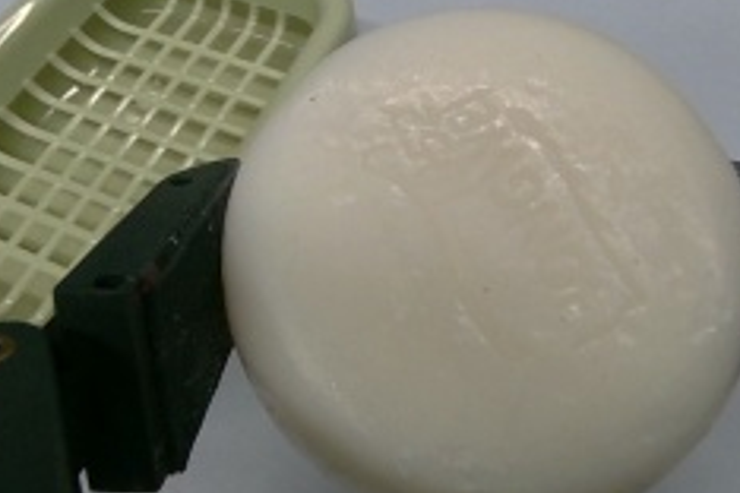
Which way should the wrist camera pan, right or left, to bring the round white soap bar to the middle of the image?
Right
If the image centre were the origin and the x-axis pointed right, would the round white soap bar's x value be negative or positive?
Positive
